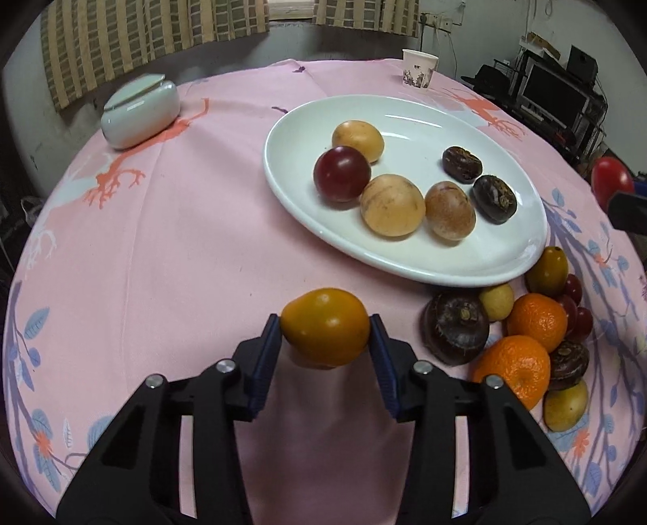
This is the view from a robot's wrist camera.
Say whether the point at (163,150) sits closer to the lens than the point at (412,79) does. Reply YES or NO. YES
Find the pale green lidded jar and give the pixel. (140,109)
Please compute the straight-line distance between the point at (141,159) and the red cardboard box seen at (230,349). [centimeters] not in view
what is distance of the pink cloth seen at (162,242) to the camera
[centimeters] 15.8
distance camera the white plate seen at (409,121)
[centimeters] 25.3
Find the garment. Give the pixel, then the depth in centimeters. not in frame
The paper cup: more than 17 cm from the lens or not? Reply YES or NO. YES
